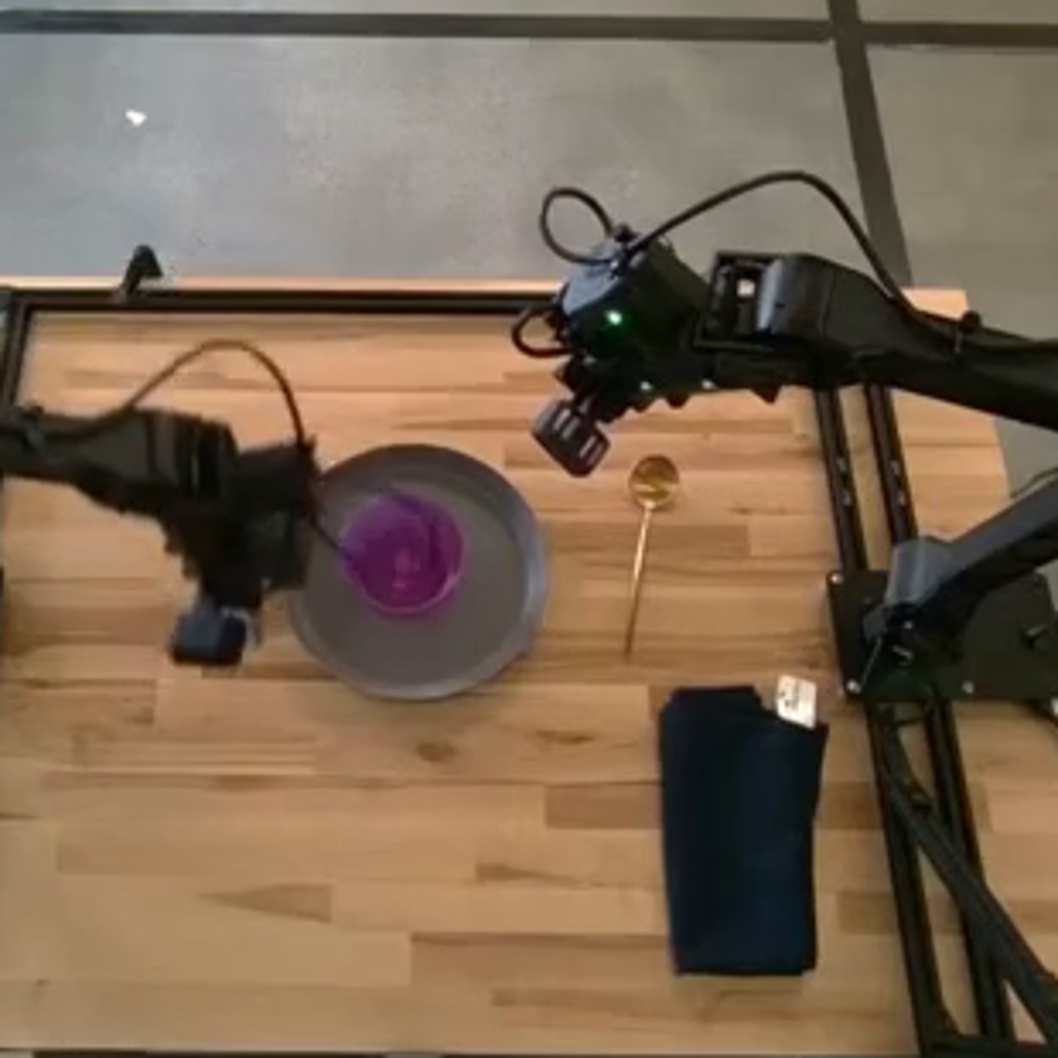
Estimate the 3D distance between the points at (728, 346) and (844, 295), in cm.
7.4
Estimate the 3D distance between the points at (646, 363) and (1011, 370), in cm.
22.1
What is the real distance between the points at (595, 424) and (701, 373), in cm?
10.3
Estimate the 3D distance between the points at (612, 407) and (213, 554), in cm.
33.6
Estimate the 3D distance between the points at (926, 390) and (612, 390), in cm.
21.5
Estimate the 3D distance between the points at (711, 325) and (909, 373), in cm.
12.0
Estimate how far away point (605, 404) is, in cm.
80.5
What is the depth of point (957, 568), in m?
0.858
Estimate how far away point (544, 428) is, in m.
0.781
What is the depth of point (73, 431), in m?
0.746
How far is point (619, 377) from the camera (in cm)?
78.6
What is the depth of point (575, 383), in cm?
82.3
